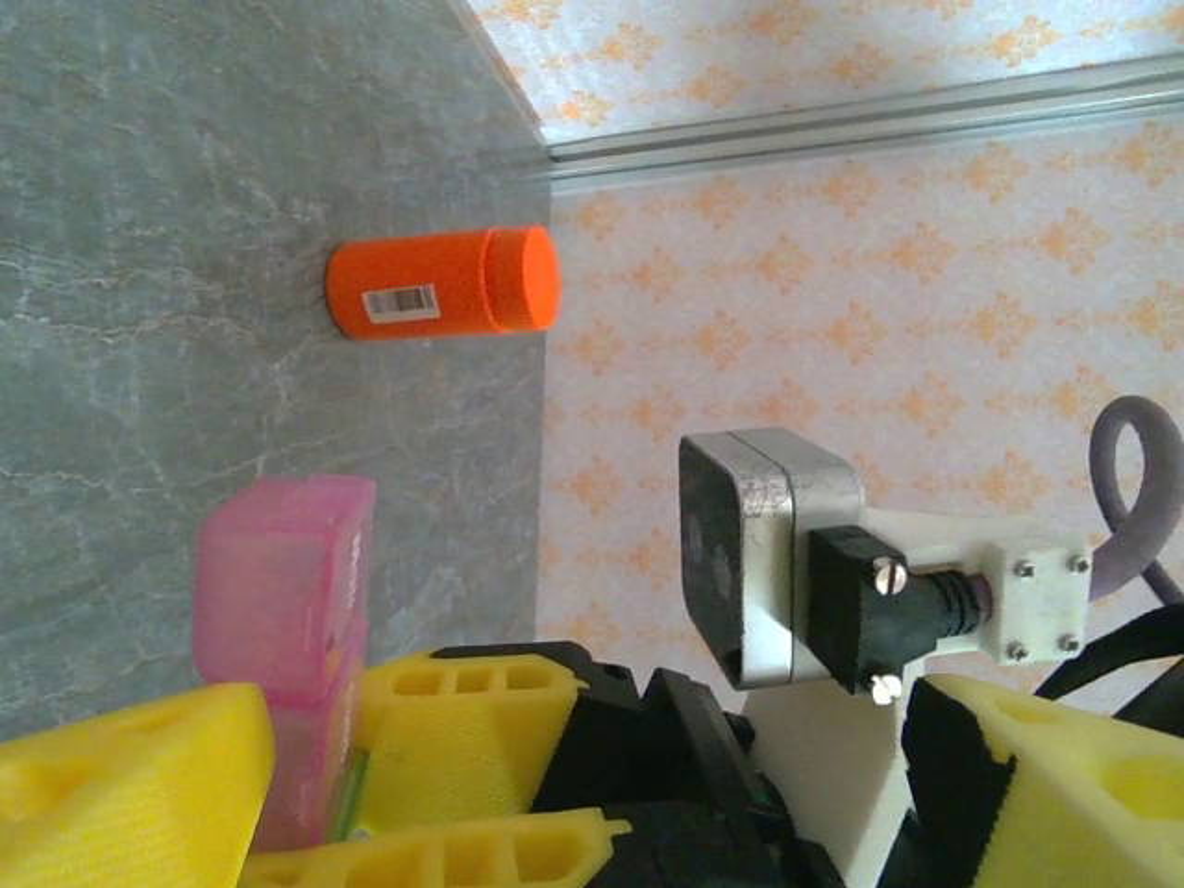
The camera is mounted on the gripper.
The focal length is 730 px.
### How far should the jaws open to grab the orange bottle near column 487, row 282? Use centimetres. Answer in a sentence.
The breadth of the orange bottle near column 487, row 282 is about 4.8 centimetres.

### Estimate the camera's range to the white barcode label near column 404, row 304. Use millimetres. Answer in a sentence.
From where the picture was taken, the white barcode label near column 404, row 304 is about 356 millimetres away.

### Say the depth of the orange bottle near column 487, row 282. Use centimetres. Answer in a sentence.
The orange bottle near column 487, row 282 sits 34.2 centimetres from the camera.

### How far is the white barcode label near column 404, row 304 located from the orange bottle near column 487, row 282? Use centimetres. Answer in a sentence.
The vector from the white barcode label near column 404, row 304 to the orange bottle near column 487, row 282 has a length of 4.6 centimetres.

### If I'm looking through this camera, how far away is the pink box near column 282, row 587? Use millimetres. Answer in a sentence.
From the viewpoint of this photo, the pink box near column 282, row 587 is 106 millimetres away.

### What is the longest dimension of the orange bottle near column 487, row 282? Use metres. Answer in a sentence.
The longest side of the orange bottle near column 487, row 282 is approximately 0.116 metres.

